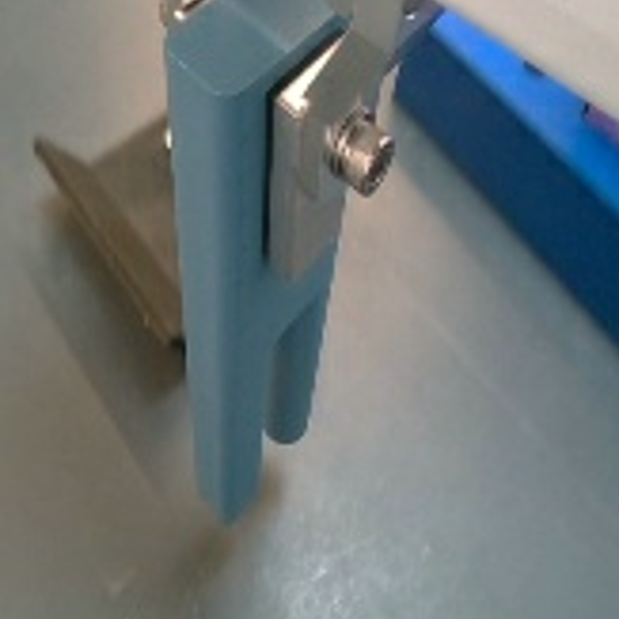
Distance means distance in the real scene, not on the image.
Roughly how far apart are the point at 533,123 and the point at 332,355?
0.142 meters

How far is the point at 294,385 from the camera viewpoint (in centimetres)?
21.6

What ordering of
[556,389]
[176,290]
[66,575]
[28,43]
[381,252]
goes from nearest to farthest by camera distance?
[66,575] → [176,290] → [556,389] → [381,252] → [28,43]

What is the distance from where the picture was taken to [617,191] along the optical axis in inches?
12.45

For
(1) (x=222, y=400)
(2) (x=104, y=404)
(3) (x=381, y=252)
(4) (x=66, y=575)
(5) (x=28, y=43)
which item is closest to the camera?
(1) (x=222, y=400)

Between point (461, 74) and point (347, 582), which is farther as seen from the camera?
point (461, 74)

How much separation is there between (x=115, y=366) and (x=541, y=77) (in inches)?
10.35

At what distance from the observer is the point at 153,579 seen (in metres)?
0.245

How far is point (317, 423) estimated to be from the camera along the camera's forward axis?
0.950 ft

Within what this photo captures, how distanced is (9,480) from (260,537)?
11.5 centimetres

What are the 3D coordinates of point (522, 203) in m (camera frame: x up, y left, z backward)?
(0.045, -0.119, -0.353)

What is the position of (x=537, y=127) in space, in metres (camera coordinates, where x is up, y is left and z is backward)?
(0.072, -0.119, -0.330)

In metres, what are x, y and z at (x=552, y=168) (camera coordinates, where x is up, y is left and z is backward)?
(0.055, -0.127, -0.330)

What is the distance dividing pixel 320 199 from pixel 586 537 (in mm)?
221

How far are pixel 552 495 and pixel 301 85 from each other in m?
0.232

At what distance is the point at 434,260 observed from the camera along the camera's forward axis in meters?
0.346

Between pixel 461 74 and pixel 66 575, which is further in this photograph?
pixel 461 74

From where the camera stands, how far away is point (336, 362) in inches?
12.07

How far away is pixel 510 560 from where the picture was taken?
27.5cm

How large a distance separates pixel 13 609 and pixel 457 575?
0.190 m

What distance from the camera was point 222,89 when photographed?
114 mm

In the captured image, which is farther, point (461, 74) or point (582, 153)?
point (461, 74)

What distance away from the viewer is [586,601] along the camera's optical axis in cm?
27.2
